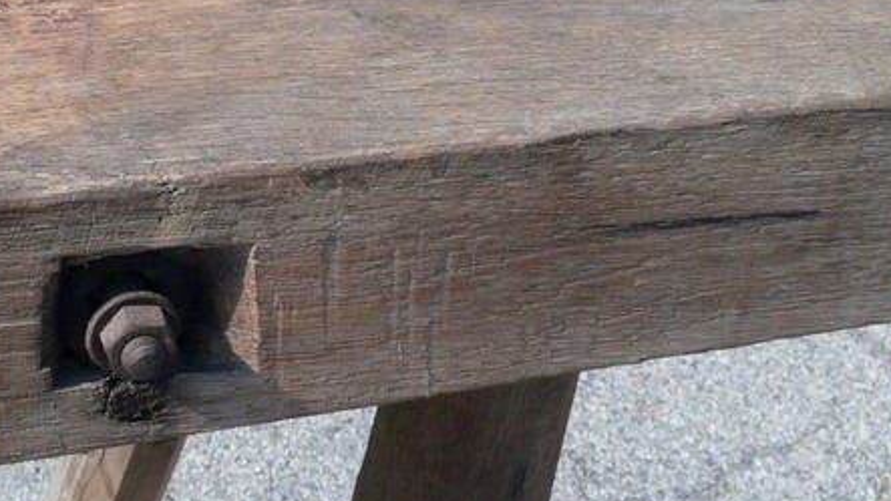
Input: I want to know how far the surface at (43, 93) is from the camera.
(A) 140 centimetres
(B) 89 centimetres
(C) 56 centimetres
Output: B
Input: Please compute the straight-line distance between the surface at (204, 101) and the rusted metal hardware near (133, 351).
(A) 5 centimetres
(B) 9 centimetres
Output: B
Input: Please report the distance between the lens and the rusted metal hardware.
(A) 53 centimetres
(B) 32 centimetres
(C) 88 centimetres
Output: C
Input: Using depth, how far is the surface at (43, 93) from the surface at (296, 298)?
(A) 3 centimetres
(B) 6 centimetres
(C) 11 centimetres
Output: C
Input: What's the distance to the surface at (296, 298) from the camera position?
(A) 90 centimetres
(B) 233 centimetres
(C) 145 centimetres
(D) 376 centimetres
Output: A
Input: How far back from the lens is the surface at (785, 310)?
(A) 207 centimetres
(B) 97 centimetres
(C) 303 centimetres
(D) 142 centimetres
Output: B
